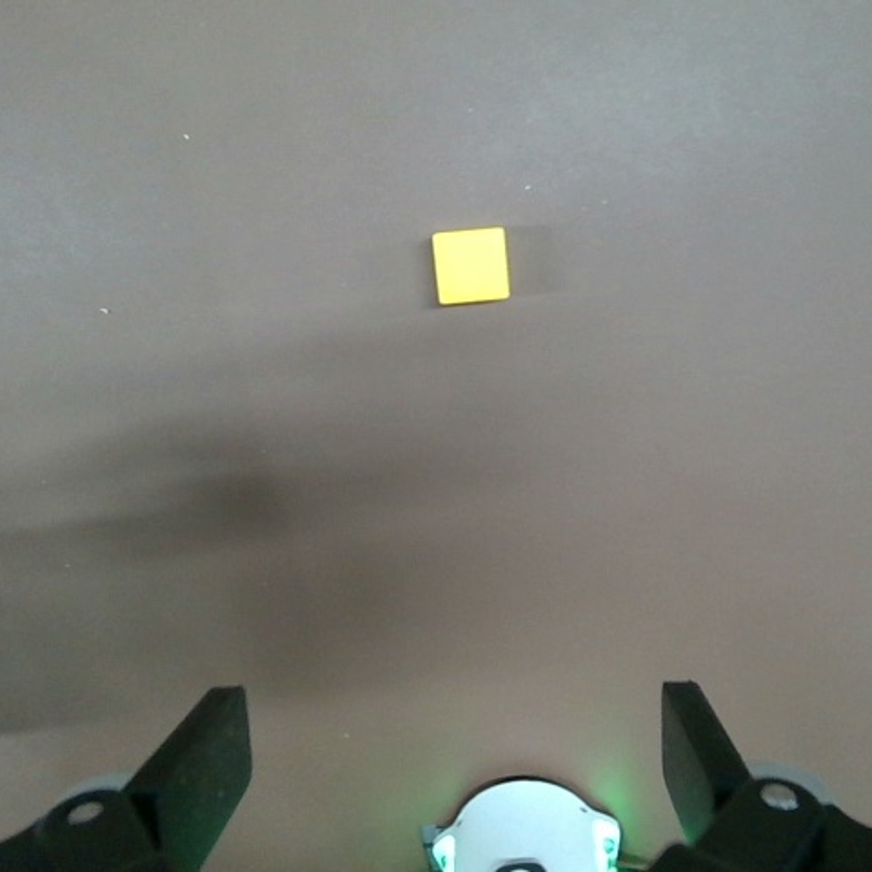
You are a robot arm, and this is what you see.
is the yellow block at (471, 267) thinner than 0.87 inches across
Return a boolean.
false
